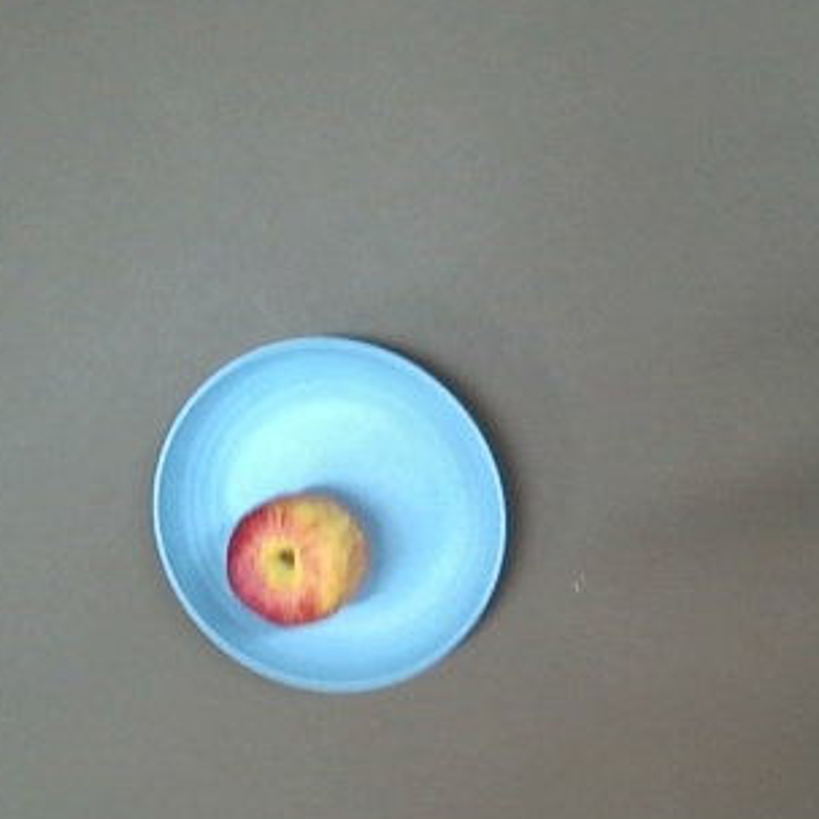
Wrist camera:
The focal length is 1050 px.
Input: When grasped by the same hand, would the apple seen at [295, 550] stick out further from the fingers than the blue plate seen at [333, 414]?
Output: No.
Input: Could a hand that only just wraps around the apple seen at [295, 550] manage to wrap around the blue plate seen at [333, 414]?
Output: No.
